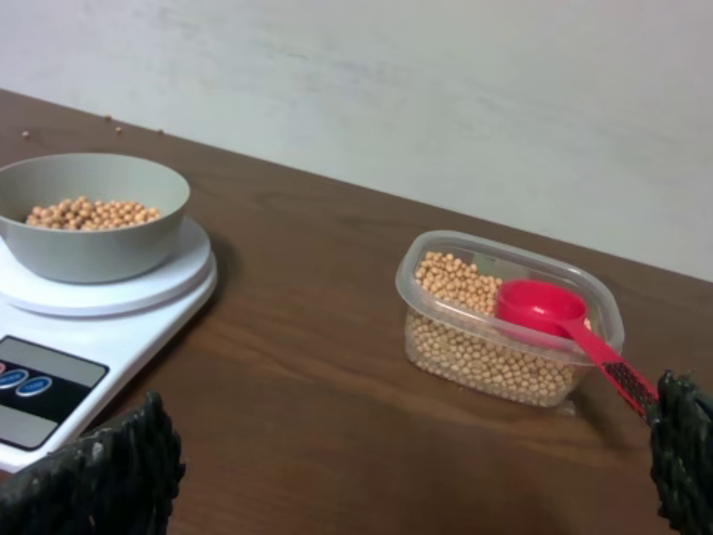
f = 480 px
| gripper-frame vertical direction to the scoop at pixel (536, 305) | down |
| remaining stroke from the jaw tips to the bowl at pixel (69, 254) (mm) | 182 |
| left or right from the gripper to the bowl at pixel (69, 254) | left |
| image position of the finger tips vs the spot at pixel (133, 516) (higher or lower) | higher |
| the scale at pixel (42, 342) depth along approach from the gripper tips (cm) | 16 |
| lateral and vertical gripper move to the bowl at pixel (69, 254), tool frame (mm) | left 195 / down 39 |
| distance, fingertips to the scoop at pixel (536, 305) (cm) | 28 |
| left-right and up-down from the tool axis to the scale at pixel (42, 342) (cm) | left 21 / down 9 |
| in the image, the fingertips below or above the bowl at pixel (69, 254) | below |
